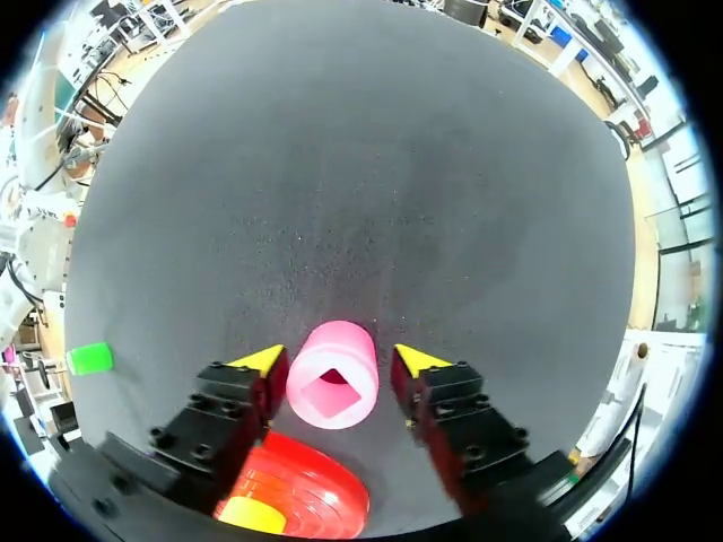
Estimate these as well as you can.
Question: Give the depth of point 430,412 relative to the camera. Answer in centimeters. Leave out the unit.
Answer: 6.2

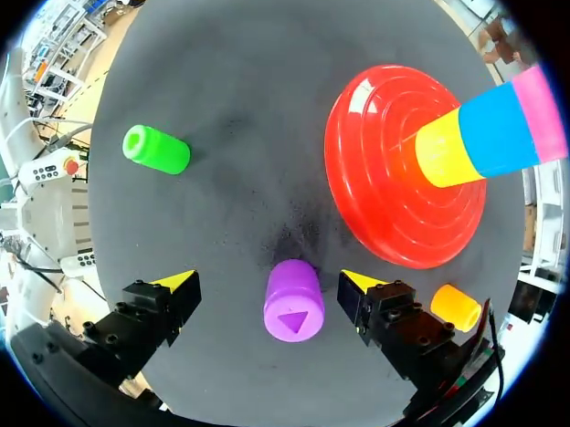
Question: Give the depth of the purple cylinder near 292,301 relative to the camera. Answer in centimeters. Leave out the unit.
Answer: 8.1

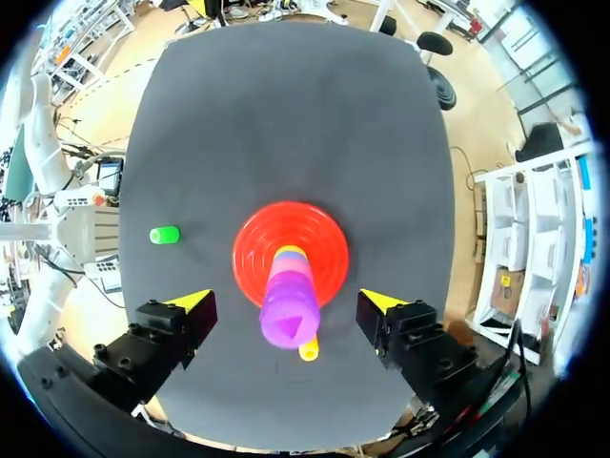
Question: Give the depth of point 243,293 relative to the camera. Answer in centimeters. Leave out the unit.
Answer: 30.0

